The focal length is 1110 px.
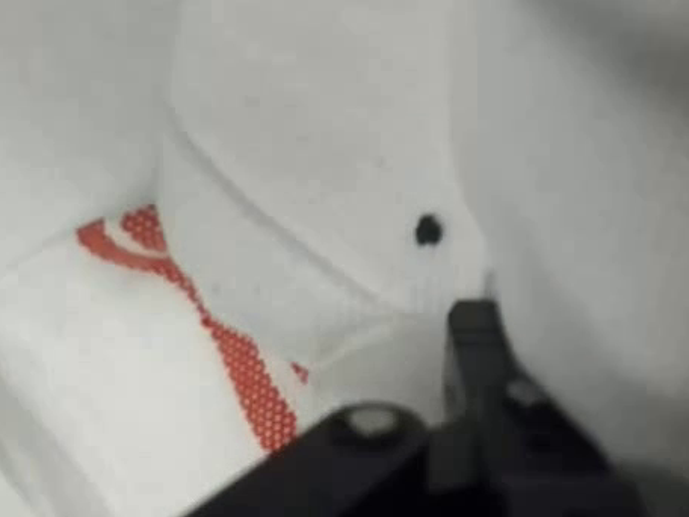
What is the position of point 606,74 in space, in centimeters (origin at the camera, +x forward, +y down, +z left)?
(12.1, -2.0, -2.9)

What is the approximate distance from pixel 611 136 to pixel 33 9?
0.136 meters

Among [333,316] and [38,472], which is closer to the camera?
[333,316]

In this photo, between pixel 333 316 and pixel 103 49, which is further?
pixel 103 49

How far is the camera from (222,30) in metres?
0.184

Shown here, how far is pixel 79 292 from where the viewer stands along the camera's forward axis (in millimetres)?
223

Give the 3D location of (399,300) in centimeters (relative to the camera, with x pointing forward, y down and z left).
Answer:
(18.2, 0.7, -0.9)

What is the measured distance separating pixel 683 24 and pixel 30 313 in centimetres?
15.6

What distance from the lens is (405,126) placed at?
175mm

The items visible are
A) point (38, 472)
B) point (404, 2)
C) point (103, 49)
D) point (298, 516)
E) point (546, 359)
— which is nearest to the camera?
point (298, 516)

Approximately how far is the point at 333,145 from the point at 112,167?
58mm

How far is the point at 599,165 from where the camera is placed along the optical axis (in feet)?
0.404

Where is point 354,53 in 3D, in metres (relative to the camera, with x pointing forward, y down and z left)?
(0.175, -0.033, -0.002)

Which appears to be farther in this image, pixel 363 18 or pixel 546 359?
pixel 363 18

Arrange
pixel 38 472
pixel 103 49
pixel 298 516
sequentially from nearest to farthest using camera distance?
1. pixel 298 516
2. pixel 103 49
3. pixel 38 472

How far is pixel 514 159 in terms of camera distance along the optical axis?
0.439ft

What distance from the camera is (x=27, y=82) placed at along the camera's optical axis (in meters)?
0.225

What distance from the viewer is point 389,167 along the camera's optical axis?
17.8cm

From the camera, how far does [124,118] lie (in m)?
0.213

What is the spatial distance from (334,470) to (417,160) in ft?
0.238

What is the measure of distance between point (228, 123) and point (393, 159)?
3.1 centimetres

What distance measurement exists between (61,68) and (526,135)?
0.119 metres

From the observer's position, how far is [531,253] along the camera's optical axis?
0.133 meters
